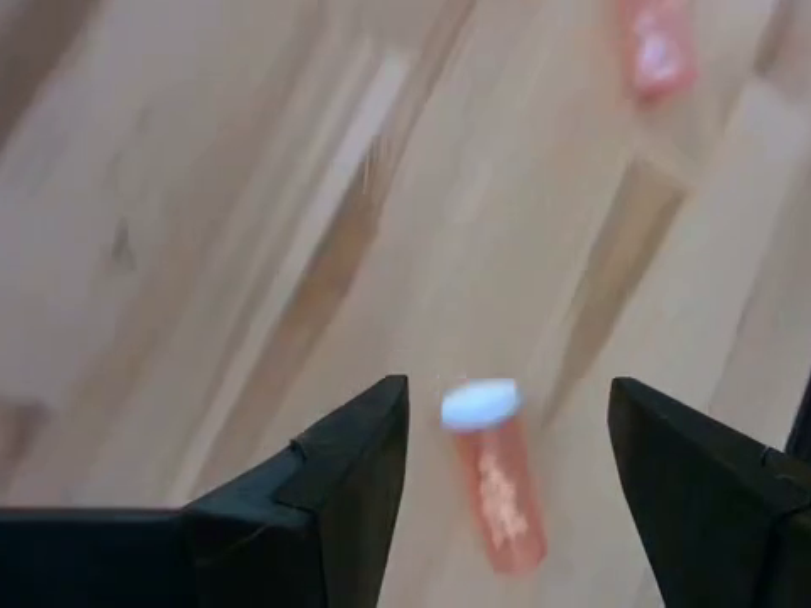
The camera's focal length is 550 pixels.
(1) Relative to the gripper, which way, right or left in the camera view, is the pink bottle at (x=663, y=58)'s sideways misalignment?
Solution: right
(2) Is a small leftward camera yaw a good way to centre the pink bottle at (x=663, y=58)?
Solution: no
